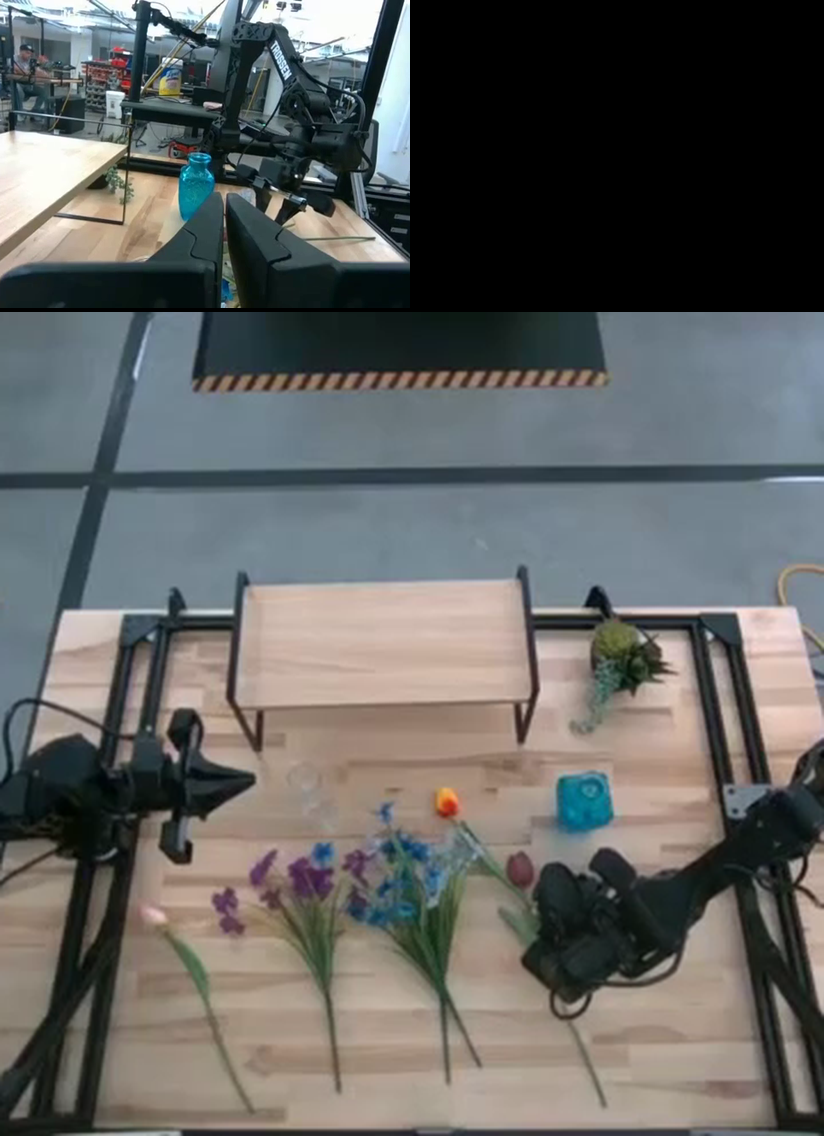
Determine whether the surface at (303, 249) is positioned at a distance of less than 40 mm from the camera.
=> No
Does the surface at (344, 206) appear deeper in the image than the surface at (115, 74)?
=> No
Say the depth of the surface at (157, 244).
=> 451 mm
